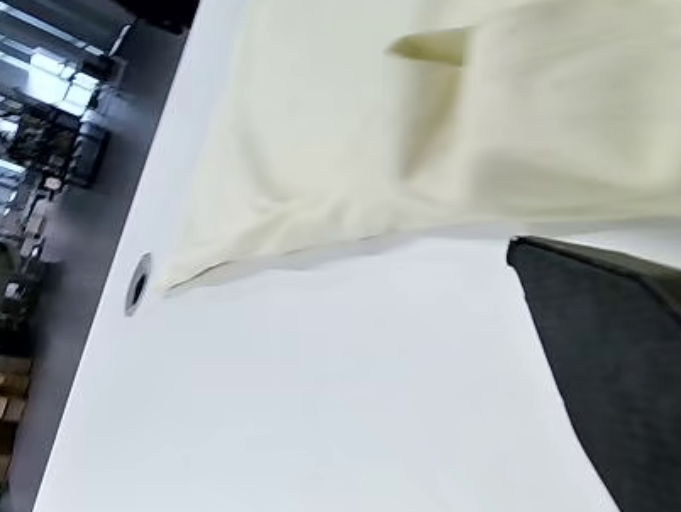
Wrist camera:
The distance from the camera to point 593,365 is 3.0 in.
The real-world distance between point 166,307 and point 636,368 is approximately 17.0 in.
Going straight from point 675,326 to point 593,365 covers 0.7 in.
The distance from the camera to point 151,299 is 19.6 in.
